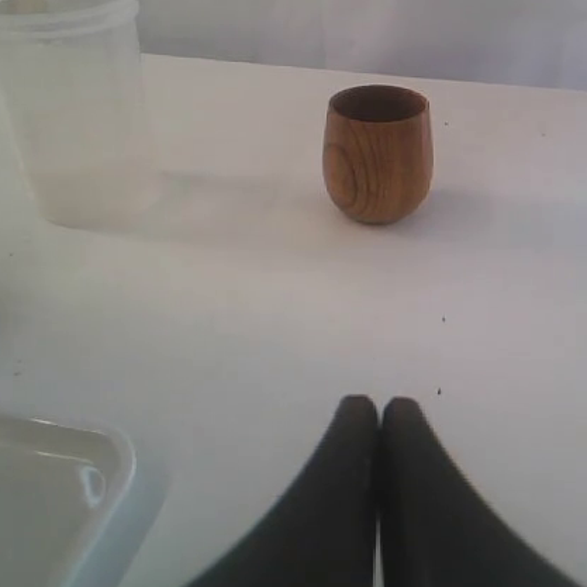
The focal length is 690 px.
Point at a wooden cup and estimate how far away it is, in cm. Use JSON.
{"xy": [375, 154], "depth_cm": 47.3}
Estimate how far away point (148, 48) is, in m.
0.862
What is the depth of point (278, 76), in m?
0.760
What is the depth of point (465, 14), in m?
0.757
